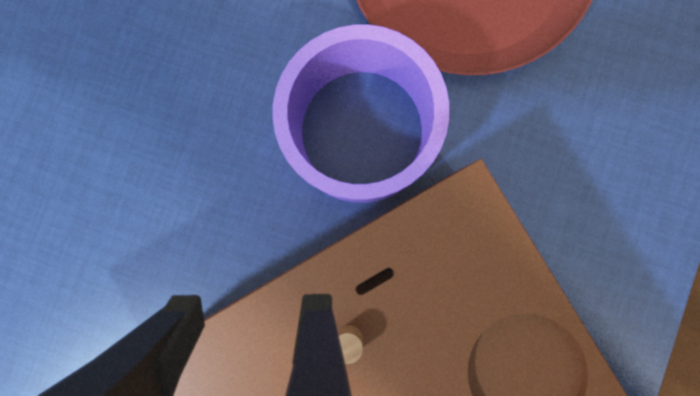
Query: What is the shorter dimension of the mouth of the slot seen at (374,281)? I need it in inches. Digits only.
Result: 0.2
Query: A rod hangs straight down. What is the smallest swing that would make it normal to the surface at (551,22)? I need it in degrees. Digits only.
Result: 25
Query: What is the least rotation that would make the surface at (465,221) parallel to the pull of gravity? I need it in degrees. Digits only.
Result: 90
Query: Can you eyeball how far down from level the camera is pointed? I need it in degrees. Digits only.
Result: 86
